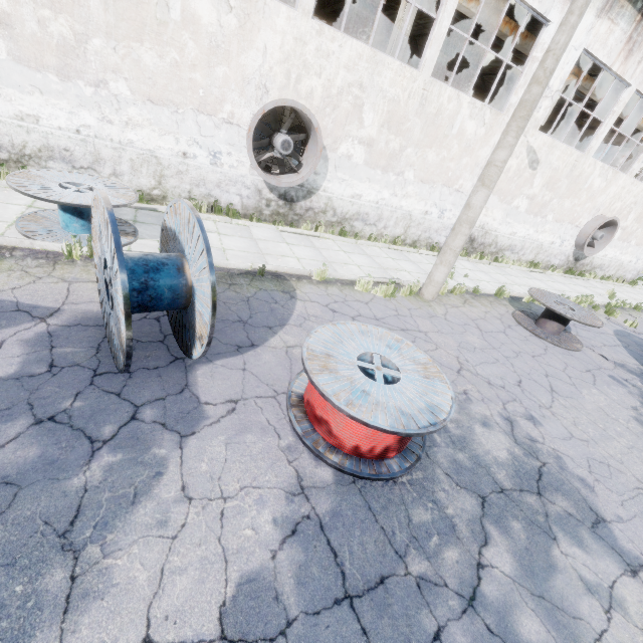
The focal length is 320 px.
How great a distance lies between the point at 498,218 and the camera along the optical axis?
48.1ft

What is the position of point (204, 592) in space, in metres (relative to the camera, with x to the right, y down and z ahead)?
(-0.93, 2.15, 2.55)

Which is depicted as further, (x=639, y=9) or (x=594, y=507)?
(x=639, y=9)

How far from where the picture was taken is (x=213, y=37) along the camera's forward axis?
7770mm

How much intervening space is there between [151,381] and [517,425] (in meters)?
5.81

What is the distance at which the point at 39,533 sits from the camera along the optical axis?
2564 mm

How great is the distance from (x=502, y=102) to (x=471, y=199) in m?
32.6

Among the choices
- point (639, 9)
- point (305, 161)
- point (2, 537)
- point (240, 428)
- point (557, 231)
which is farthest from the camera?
point (557, 231)

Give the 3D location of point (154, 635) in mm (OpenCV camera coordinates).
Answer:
(-1189, 2232, 2285)

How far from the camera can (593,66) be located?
17.9 metres

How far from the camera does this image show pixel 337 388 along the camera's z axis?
144 inches

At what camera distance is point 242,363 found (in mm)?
4855

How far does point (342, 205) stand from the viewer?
37.8 feet

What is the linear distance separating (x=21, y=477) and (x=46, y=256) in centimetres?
439

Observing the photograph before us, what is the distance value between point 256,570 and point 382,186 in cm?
1165

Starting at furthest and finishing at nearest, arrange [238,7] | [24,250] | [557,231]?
[557,231] > [238,7] > [24,250]

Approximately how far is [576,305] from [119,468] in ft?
39.5

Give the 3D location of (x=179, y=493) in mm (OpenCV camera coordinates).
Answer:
(-1371, 1661, 3100)

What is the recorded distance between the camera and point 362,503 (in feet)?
11.6

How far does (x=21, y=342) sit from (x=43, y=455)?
71.4 inches

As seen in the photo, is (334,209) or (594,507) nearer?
(594,507)

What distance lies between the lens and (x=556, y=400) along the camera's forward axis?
659cm

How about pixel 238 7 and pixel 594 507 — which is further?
pixel 238 7
